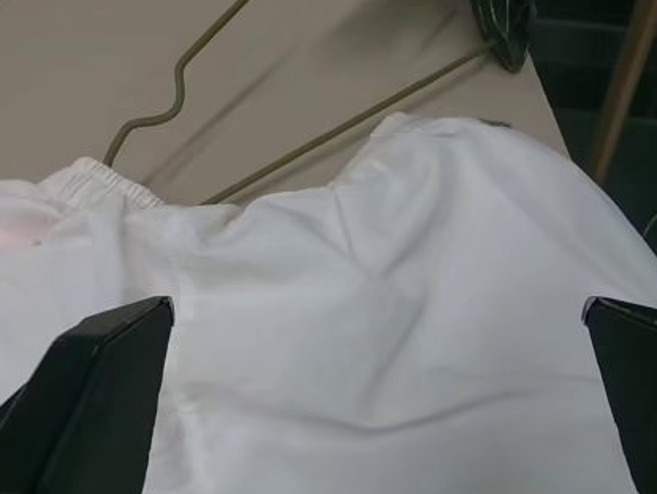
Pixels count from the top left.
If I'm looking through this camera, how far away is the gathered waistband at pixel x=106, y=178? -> Maybe 294 mm.
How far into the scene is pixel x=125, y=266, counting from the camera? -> Estimated at 261 mm.
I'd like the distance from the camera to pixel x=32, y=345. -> Roughly 234 mm from the viewpoint.
